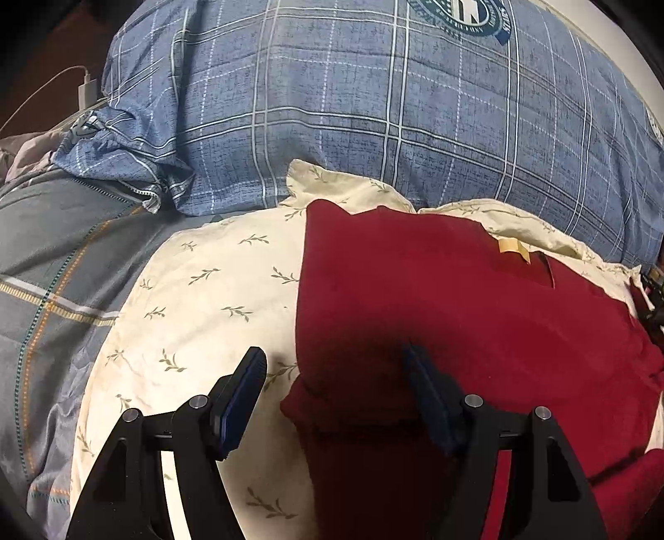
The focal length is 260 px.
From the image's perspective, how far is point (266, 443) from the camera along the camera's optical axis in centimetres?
10.7

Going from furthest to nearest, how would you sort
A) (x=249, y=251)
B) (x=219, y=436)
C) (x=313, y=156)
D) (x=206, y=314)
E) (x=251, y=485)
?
(x=313, y=156), (x=249, y=251), (x=206, y=314), (x=251, y=485), (x=219, y=436)

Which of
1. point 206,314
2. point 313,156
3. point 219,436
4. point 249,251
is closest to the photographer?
point 219,436

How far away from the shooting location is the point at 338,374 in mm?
125

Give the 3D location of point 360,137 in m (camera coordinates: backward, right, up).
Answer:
(-0.240, 0.026, 0.155)

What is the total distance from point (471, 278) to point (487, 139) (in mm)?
196

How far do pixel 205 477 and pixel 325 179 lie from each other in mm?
270

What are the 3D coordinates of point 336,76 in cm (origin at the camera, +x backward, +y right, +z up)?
(-21.0, 0.1, 22.5)

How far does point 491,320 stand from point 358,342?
87mm

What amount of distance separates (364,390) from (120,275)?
25.5 centimetres

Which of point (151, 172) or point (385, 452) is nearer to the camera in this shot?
point (385, 452)

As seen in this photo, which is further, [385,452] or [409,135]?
[409,135]

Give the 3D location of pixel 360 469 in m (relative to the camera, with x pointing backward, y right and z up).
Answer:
(-0.104, 0.013, -0.094)

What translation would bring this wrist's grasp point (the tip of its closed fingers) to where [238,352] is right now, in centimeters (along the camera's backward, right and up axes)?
(-1.0, -5.8, -0.6)

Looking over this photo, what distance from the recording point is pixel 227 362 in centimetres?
13.6

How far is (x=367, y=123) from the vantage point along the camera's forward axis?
9.15 inches

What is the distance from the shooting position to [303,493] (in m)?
0.09

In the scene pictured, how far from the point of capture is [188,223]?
277mm

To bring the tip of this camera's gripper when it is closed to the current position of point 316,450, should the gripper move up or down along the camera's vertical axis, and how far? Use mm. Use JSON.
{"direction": "down", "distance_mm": 47}

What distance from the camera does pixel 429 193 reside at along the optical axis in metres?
0.27

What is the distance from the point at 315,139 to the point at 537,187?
29.3cm

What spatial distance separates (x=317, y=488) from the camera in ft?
0.30

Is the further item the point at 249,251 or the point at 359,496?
the point at 249,251

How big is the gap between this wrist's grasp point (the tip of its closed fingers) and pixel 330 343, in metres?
0.005

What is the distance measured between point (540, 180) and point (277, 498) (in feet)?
1.36

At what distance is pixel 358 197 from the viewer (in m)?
0.26

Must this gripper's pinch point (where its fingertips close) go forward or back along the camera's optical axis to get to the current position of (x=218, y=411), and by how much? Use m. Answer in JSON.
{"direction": "back", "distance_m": 0.062}
